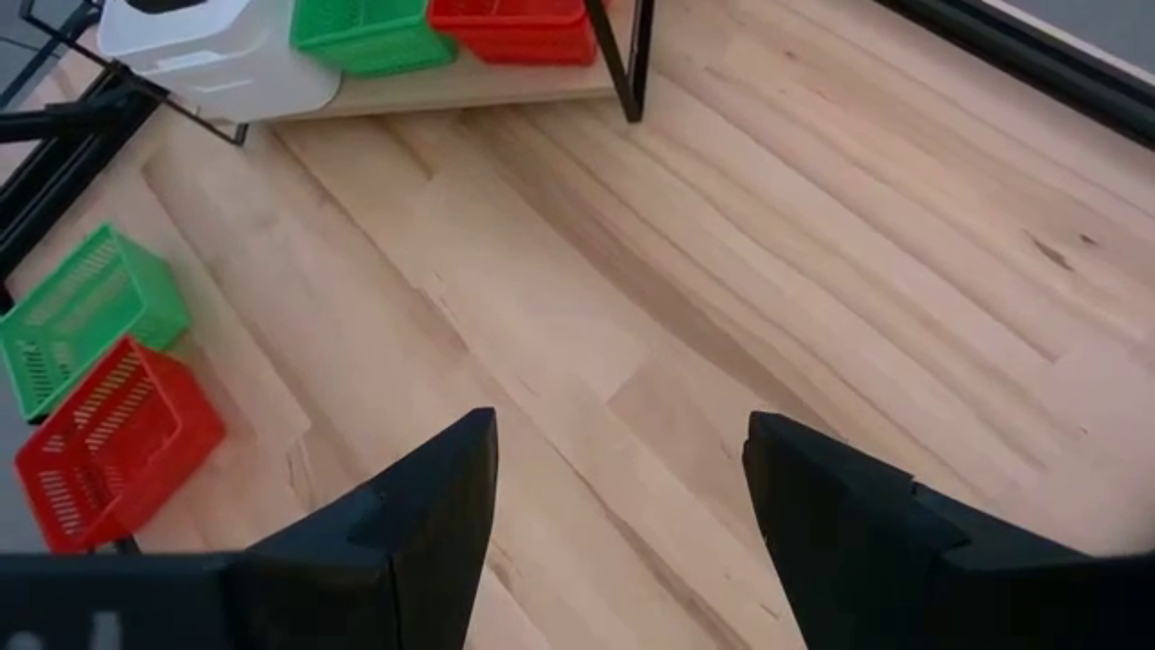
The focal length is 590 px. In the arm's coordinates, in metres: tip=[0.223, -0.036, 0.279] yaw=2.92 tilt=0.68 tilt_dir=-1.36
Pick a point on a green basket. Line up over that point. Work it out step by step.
Green basket: pixel (370, 37)
Spot straight below the gripper: (733, 468)
Gap right in the picture ≈ -0.222 m
Gap up in the picture ≈ 0.294 m
Picture right, in the arm's axes = (cos(yaw), sin(yaw)) = (cos(2.92), sin(2.92)) = (-0.976, 0.220)
Picture up, in the arm's axes = (-sin(yaw), cos(yaw)) = (-0.220, -0.976)
Move = gap right × picture right + gap up × picture up = -0.222 × (-0.976, 0.220) + 0.294 × (-0.220, -0.976) = (0.152, -0.336) m
Target = tip + move = (0.223, -0.036) + (0.152, -0.336) = (0.375, -0.372) m
Length of the move = √(0.152² + (-0.336)²) = 0.369 m
Lined up to begin with (within 0.02 m)? 0.369 ≥ 0.02, so no
